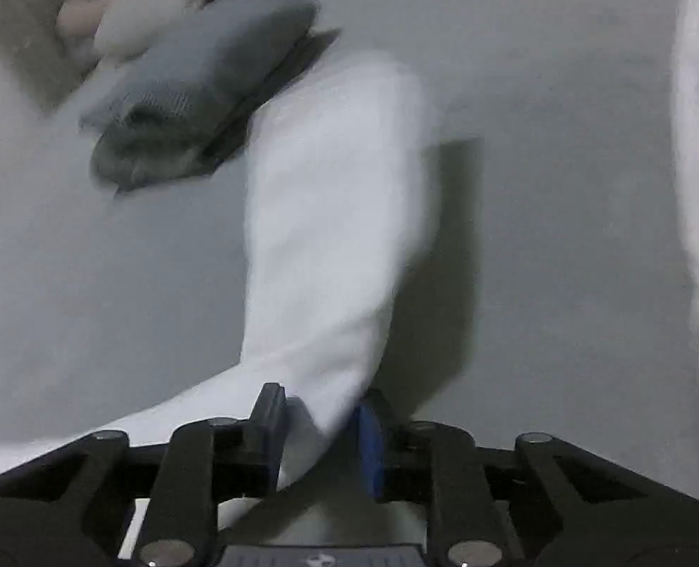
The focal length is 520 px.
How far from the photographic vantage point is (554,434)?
0.131 meters

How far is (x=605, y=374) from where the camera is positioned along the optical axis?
0.440 ft

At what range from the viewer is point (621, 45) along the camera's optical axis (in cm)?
22.8

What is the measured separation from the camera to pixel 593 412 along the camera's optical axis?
129 millimetres

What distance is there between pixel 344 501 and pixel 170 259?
200mm

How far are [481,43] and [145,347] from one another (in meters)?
0.261

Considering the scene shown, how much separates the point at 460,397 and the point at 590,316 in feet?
0.154

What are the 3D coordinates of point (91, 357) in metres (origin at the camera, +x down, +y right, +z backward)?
(0.043, -0.146, -0.269)

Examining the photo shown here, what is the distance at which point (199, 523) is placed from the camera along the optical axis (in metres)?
0.064

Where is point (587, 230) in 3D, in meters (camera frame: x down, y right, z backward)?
(-0.018, 0.083, -0.169)

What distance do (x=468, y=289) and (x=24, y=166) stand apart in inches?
36.57

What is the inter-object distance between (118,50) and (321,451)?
43.73 inches

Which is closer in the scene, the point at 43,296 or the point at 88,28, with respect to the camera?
the point at 43,296

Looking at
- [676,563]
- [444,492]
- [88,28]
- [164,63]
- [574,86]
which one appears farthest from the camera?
[88,28]

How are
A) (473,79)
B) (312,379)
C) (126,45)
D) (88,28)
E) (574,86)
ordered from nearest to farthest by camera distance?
(312,379) → (574,86) → (473,79) → (126,45) → (88,28)

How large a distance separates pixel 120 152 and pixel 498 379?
14.08 inches

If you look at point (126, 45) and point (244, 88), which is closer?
point (244, 88)

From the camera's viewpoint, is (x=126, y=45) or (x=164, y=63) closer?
(x=164, y=63)

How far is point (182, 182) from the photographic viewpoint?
36.8cm

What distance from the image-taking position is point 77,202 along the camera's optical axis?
0.478 meters

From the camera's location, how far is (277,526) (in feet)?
0.471

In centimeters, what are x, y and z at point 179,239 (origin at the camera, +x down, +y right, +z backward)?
(-2.6, -10.3, -30.7)

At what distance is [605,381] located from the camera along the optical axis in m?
0.133
